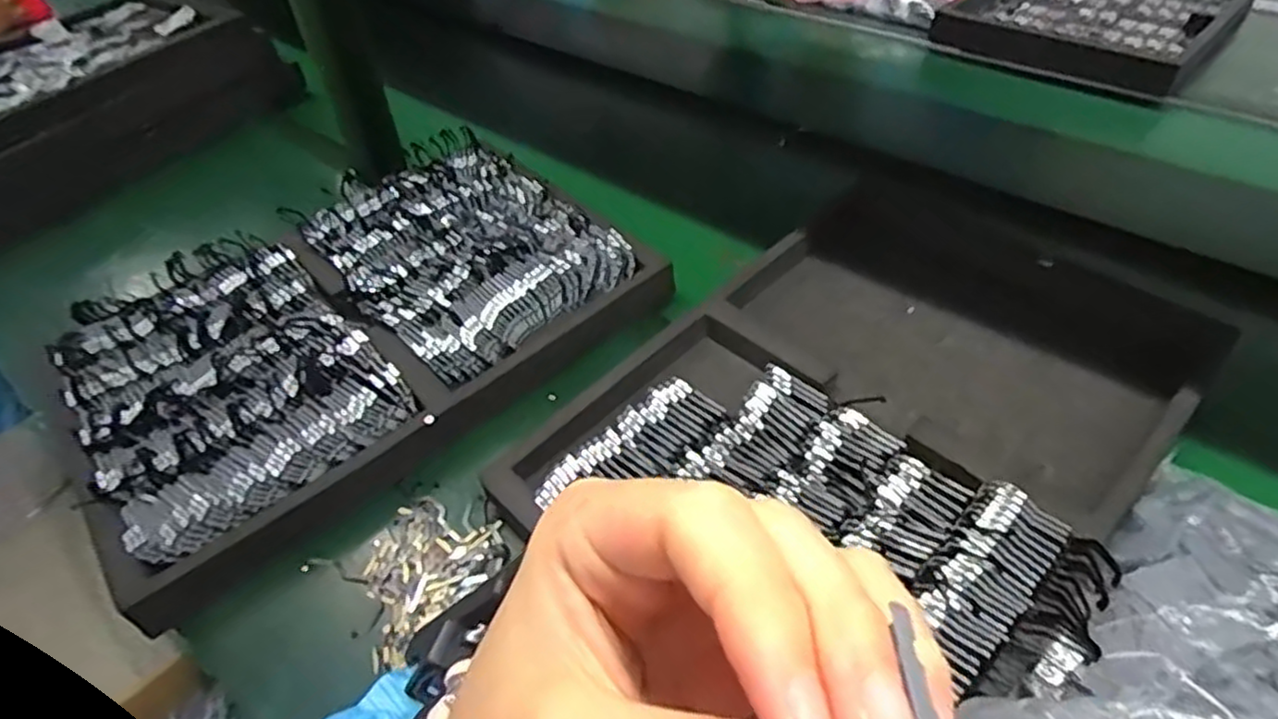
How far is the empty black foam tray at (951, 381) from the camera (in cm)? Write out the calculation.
Opposite edges: (779, 242), (1169, 450)
Actual span ~ 32.5 cm
Apparent span = sqrt((1169 - 779)**2 + (450 - 242)**2) = 442 px
Focal length ~ 700 px
Depth = focal length * actual span / apparent span = 700 * 32.5 / 442 = 51.5 cm
